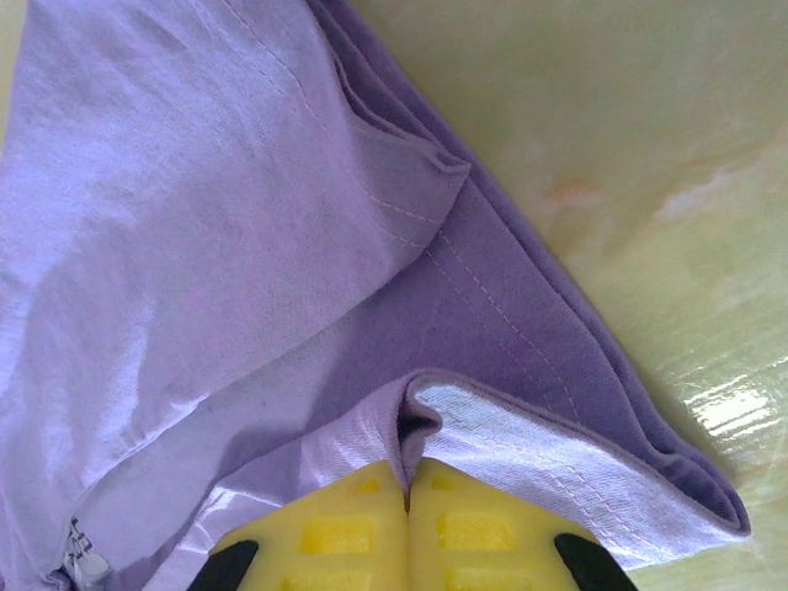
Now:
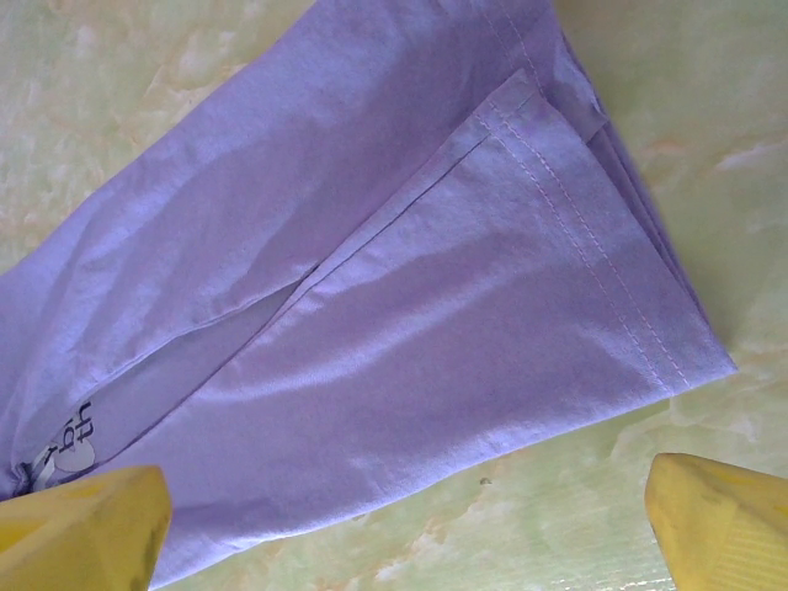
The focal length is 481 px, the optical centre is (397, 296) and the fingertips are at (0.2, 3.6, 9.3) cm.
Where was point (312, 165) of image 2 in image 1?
[137, 280]
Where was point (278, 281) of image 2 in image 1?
[167, 419]
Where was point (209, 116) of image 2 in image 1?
[3, 239]
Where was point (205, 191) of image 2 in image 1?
[51, 320]
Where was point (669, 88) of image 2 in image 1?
[559, 94]
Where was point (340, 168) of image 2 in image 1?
[169, 279]
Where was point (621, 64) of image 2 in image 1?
[478, 66]
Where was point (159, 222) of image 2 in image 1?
[30, 357]
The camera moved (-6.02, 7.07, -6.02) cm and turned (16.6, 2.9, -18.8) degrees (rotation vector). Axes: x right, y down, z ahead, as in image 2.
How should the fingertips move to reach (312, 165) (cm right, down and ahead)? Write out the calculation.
Match in image 1: (137, 280)
Lens distortion: small
With the camera's turn undone = (137, 280) rotated by (-16.6, -2.9, 18.8) degrees = (100, 329)
Disparity in x = 100 - 312 = -212 px
Pixels from centre = 100 - 397 = -297 px
Depth = (focal length * move right - pixels from centre * move ahead) / disparity = (481 * (-6.02) - (-297) * (-6.02)) / (-212) = (-2895.62 - 1787.94) / (-212) = -4683.56 / (-212) = 22.1 cm
Right of the camera = (x - centre x) * depth / focal length = (312 - 397) * 22.1 / 481 = -3.9 cm
Down from the camera = (y - centre y) * depth / focal length = (165 - 296) * 22.1 / 481 = -6.0 cm
From the fingertips = (right, down, depth) - fingertips = (-3.9, -6.0, 22.1) - (0.2, 3.6, 9.3) = (-4.1, -9.6, 12.8) cm
Between the fingers? no
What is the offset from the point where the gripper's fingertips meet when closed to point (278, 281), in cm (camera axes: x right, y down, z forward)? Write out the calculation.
Match in image 1: (167, 419)
Lens distortion: small
With the camera's turn undone = (167, 419) rotated by (-16.6, -2.9, 18.8) degrees = (55, 486)
Disparity in x = 55 - 278 = -223 px
Pixels from centre = 55 - 397 = -342 px
Depth = (focal length * move right - pixels from centre * move ahead) / disparity = (481 * (-6.02) - (-342) * (-6.02)) / (-223) = (-2895.62 - 2058.84) / (-223) = -4954.46 / (-223) = 22.2 cm
Right of the camera = (x - centre x) * depth / focal length = (278 - 397) * 22.2 / 481 = -5.5 cm
Down from the camera = (y - centre y) * depth / focal length = (281 - 296) * 22.2 / 481 = -0.7 cm
From the fingertips = (right, down, depth) - fingertips = (-5.5, -0.7, 22.2) - (0.2, 3.6, 9.3) = (-5.7, -4.3, 12.9) cm
Between the fingers? no
